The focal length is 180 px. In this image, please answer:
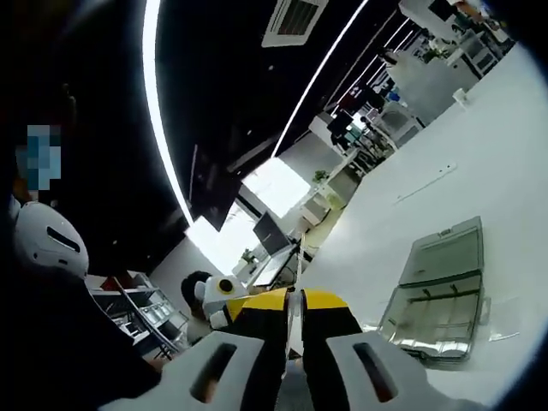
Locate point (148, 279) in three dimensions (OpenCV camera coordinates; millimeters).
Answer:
(-2812, 1416, 2602)

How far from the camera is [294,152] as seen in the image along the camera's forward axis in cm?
598.7

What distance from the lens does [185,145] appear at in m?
2.564

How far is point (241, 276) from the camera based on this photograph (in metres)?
2.602

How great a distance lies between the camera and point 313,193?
503.3 cm

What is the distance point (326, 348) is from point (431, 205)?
493 millimetres

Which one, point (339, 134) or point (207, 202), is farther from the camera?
point (339, 134)

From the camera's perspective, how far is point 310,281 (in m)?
0.724

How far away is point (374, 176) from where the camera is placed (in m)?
1.060

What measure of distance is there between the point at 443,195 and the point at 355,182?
4.295 metres

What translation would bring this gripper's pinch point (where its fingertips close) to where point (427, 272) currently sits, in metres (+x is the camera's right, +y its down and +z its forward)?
(0.234, 0.057, 0.107)

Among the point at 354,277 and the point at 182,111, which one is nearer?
the point at 354,277

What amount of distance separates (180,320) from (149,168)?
294.0 cm

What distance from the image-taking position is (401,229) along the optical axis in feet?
1.456

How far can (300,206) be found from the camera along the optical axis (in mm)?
5168

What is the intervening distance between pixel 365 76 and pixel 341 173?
150.61 inches

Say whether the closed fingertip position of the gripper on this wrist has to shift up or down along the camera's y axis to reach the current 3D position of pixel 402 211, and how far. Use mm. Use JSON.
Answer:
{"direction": "up", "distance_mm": 46}

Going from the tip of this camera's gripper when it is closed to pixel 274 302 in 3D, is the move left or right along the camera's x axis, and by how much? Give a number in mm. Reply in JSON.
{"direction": "left", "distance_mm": 19}

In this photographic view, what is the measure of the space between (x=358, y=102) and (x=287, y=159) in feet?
12.000

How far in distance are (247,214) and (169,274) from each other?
275.0 cm

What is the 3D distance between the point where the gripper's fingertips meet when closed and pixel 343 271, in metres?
0.484

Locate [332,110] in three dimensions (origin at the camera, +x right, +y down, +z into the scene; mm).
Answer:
(1577, -3533, 5698)

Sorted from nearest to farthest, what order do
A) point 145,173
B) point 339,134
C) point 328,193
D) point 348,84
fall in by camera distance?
point 145,173, point 339,134, point 328,193, point 348,84

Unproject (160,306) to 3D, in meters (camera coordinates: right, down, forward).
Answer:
(-2.041, 1.547, 2.021)

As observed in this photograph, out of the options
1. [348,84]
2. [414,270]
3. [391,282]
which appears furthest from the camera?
[348,84]

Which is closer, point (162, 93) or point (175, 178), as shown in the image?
point (162, 93)

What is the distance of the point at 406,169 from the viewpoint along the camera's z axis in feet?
2.224
